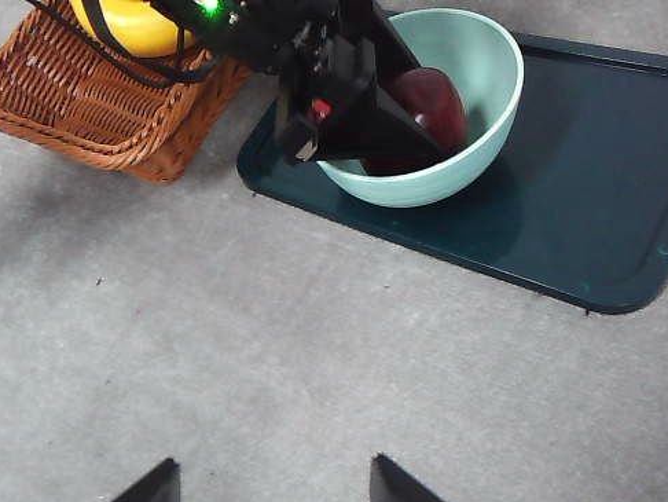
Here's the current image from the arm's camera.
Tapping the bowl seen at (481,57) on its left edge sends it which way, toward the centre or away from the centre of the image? away from the centre
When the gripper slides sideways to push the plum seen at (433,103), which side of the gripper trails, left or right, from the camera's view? left
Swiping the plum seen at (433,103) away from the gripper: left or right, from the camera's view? right
